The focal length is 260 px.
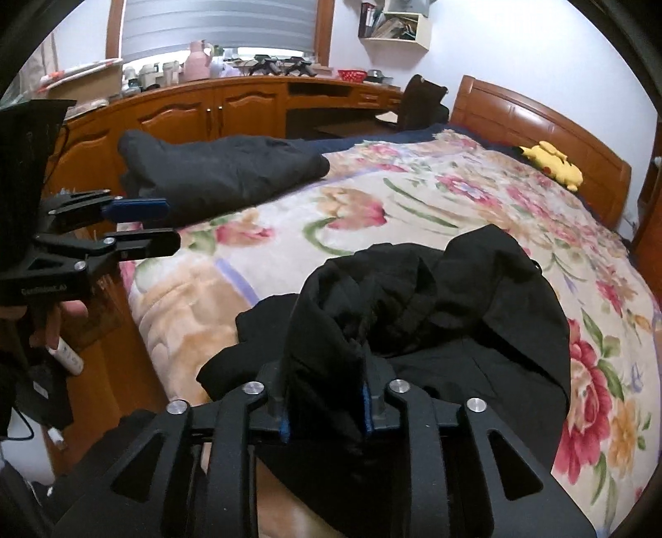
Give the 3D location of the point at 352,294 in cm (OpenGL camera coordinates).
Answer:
(1.6, -1.1, -13.9)

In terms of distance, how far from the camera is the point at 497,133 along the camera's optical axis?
1.265 meters

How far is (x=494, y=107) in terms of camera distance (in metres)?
1.210

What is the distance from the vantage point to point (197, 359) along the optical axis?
188mm

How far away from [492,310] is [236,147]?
0.516 meters

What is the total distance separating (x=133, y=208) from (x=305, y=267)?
0.206 metres

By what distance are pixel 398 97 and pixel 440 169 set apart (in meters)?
1.417

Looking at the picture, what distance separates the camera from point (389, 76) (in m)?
1.711

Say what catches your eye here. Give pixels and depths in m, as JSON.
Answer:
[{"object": "black garment", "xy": [447, 306], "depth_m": 0.148}, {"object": "chair", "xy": [418, 104], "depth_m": 1.105}, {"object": "floral bed cover", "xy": [476, 199], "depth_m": 0.576}]

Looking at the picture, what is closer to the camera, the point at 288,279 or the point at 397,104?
the point at 288,279

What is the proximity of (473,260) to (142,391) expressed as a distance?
2.947ft

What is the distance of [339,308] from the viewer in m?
0.131

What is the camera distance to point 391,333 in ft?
0.483

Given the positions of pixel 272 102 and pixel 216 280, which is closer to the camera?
pixel 216 280

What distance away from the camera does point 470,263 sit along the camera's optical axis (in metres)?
0.157

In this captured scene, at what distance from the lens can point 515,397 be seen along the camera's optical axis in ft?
0.372

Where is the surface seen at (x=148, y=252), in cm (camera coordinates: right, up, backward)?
(-10.9, 1.3, -13.1)

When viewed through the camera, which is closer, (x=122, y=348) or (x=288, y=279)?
(x=288, y=279)
